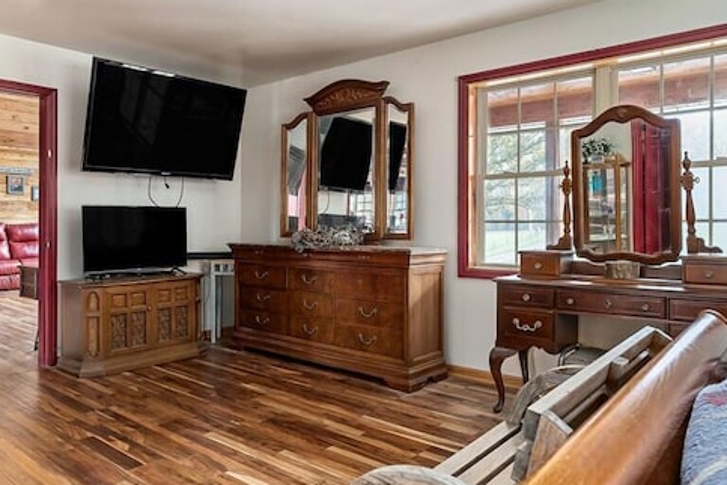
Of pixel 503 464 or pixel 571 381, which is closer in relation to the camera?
pixel 571 381

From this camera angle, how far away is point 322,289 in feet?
13.8

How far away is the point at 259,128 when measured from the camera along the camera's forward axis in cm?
540

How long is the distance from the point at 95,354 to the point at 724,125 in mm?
4335

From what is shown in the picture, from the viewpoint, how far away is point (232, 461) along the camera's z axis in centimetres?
261

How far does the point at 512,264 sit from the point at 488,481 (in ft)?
8.56

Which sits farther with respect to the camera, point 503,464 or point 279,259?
point 279,259

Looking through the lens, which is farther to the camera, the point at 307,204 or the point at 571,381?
the point at 307,204

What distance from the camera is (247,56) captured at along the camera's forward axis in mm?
4462

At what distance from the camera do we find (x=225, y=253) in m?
5.42

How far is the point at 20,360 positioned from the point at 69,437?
190 centimetres

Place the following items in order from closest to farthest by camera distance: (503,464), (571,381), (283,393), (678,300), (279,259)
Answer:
(571,381) → (503,464) → (678,300) → (283,393) → (279,259)

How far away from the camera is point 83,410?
322 cm

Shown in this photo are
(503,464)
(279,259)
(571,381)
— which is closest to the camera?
(571,381)

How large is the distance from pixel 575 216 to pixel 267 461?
92.4 inches

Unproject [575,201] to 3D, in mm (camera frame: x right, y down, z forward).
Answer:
(1325, -266, 3559)

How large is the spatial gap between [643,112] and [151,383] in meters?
3.63

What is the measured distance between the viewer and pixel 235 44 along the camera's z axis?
164 inches

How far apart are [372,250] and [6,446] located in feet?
7.95

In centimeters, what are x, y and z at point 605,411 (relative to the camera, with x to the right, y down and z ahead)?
(36, 25, 87)

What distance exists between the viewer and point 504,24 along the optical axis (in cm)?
385

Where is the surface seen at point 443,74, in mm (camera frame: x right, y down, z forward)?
(598, -1277, 4156)

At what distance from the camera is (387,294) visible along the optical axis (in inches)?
152
